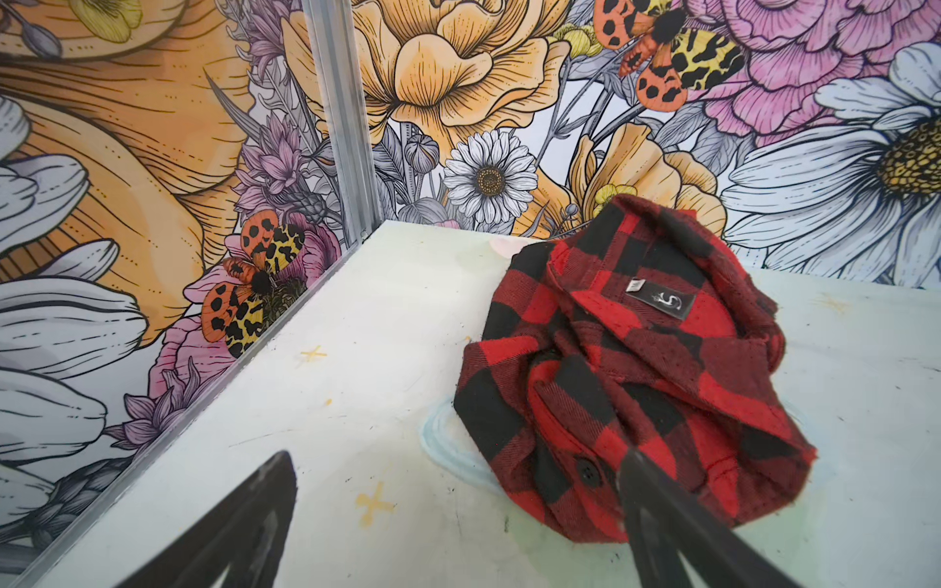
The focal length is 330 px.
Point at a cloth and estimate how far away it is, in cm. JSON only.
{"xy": [593, 378], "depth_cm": 15.9}
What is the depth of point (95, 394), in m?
0.23
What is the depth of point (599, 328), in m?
0.18
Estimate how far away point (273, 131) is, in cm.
34.7
